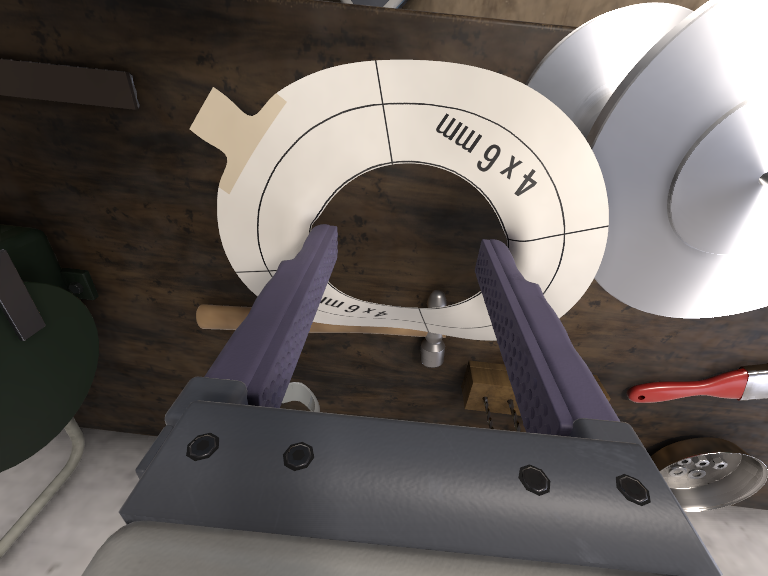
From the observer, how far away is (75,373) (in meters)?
0.377

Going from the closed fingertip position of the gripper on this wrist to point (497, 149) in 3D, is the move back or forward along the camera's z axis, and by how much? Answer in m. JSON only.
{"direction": "back", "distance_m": 0.019}

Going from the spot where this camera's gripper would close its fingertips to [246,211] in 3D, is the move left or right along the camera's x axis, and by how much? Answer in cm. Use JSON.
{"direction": "left", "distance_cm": 7.2}

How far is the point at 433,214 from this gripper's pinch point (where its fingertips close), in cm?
21.4

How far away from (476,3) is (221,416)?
1231 mm

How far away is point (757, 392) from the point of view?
17.44 inches

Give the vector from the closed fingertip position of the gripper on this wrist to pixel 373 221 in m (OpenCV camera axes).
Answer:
(-0.022, -0.052, 0.211)

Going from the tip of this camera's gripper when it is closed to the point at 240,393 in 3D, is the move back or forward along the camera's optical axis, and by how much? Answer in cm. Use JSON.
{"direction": "back", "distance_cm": 9.1}

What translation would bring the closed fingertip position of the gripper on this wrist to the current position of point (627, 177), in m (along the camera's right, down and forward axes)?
(0.113, -0.038, 0.014)

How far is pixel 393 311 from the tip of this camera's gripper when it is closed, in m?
0.049

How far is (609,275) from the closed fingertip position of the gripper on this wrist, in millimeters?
131

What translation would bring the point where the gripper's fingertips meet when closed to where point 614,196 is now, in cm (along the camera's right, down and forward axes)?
(11.0, -3.0, 1.9)

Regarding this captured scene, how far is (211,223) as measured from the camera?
0.393 meters

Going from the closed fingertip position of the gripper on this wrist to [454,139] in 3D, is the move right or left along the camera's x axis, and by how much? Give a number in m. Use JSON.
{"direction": "right", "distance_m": 0.019}

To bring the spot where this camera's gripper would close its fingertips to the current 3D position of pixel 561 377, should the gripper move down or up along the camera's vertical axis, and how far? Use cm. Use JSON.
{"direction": "down", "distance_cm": 4.1}

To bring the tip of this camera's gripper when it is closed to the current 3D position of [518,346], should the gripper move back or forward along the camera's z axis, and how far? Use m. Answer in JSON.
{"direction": "back", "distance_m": 0.061}

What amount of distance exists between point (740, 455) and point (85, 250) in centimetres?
92.4

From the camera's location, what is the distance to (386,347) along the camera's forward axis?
0.470 metres

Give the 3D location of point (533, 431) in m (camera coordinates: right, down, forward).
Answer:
(0.037, 0.036, 0.089)

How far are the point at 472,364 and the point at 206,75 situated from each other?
1.397 feet
